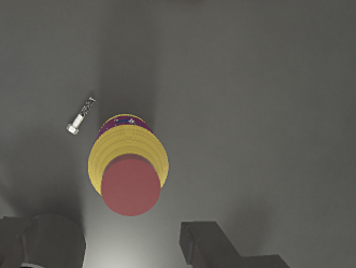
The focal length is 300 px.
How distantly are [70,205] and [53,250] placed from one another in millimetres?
66

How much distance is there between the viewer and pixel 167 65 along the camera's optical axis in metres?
0.270

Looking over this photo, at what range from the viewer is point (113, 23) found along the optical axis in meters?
0.255

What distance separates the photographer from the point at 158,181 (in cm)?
14.7

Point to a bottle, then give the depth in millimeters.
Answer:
(128,172), 144 millimeters

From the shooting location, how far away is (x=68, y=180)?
0.268 m

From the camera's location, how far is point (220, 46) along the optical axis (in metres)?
0.276

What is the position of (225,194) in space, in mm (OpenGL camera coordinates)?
(49, -60, -300)

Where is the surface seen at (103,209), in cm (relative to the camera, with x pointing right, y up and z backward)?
(-7.1, -7.3, -27.9)

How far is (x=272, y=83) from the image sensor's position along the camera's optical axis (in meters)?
0.292

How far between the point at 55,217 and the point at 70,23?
7.21 inches

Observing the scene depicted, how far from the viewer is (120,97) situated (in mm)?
266

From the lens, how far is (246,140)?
0.969 ft

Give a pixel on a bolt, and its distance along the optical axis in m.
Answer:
(80, 117), 0.254 m

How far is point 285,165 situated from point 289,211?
0.182 feet
